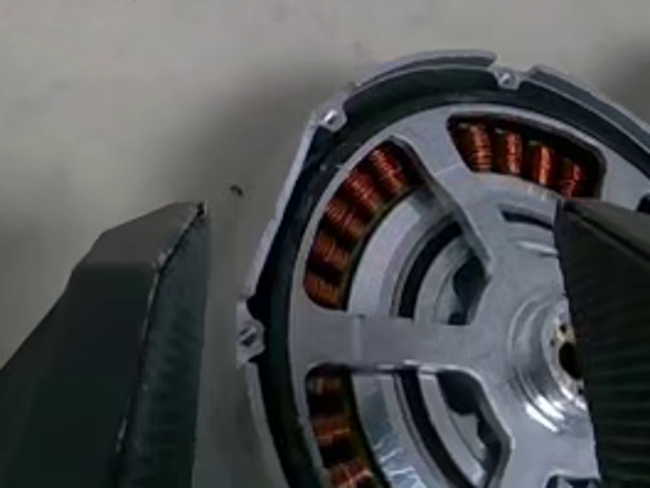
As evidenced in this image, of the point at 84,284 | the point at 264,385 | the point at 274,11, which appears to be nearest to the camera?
the point at 84,284

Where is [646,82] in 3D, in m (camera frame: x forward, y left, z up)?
(0.208, -0.069, 0.035)

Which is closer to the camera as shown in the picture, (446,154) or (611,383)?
(611,383)

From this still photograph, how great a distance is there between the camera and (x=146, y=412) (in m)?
0.072

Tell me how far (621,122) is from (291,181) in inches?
2.51

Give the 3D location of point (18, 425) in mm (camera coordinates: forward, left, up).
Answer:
(68, 21, -13)

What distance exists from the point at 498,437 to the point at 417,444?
0.012m

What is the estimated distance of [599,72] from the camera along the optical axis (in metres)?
0.202

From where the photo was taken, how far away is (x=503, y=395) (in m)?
0.134

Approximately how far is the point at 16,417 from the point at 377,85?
0.093m

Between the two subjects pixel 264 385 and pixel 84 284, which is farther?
pixel 264 385

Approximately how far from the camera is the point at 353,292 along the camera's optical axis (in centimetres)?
13.5

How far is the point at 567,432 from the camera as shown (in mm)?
136

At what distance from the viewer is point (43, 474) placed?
0.064 m

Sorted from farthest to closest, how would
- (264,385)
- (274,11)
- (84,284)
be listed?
(274,11) > (264,385) > (84,284)

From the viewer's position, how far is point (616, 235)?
0.095 meters

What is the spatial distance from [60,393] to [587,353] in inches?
2.49

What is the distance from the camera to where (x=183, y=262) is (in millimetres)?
93

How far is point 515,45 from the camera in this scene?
194 mm

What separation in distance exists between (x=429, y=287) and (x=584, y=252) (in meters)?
0.035

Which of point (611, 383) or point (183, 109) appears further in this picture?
point (183, 109)

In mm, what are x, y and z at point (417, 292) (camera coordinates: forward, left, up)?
(138, -13, -6)
